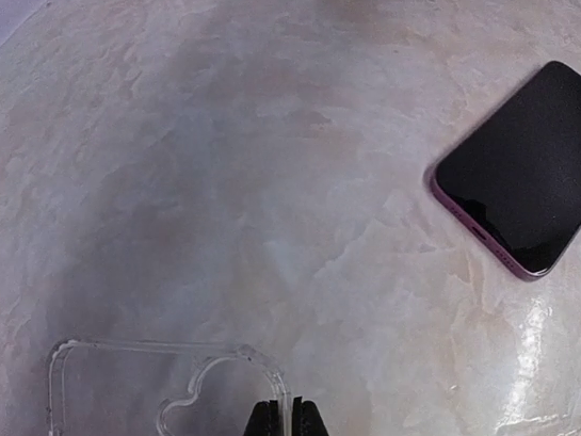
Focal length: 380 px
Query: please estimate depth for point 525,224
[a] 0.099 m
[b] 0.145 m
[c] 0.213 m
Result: b
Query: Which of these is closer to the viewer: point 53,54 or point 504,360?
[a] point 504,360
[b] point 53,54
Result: a
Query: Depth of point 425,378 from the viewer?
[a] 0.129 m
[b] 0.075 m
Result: a
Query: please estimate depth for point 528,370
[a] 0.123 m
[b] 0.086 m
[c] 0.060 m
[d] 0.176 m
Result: a
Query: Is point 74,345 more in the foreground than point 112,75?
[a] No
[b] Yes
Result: b
